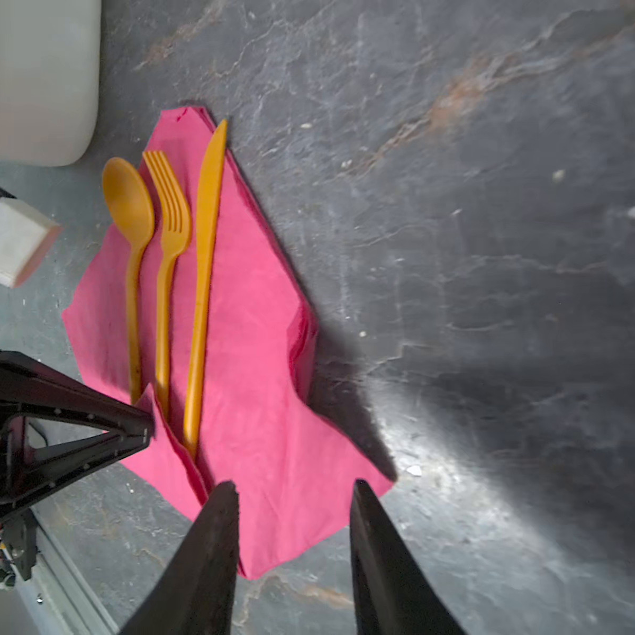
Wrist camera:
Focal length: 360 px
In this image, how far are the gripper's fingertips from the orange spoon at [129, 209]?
6.7 inches

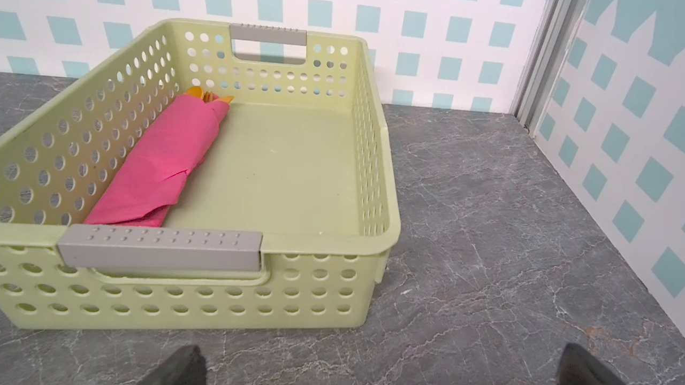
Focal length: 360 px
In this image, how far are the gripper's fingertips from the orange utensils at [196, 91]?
14.1 inches

